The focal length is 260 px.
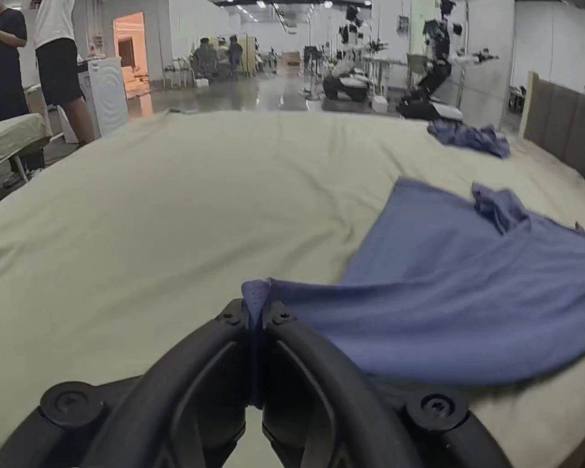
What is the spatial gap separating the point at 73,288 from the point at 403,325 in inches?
13.47

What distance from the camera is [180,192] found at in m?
0.414

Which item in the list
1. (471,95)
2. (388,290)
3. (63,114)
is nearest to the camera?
(388,290)

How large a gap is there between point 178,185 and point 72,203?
0.715 ft

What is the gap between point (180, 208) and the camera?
37.5 centimetres

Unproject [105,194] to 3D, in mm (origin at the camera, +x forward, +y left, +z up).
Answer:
(395, 354, 64)

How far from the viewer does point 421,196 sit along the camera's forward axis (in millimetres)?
384

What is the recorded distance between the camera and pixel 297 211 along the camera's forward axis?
15.11 inches

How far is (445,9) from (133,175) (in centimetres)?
318.5

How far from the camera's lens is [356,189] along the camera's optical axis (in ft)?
1.464

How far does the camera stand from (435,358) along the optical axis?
0.535 feet

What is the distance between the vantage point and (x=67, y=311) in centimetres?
20.1

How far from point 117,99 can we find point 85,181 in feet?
8.107

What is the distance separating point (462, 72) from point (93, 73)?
14.737 feet

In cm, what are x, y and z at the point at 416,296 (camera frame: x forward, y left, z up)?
(21.2, -11.0, -5.8)

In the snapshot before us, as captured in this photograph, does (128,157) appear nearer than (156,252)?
No

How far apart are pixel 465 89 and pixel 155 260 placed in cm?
401.8

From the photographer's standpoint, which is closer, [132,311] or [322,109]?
[132,311]

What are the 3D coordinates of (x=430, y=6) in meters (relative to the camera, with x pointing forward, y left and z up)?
(2.405, -2.229, 3.149)

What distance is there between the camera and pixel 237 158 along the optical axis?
0.541 metres

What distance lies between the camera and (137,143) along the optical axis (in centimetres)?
62.7

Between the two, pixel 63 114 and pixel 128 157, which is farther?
pixel 63 114

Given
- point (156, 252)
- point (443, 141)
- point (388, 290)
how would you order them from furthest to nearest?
point (443, 141)
point (156, 252)
point (388, 290)
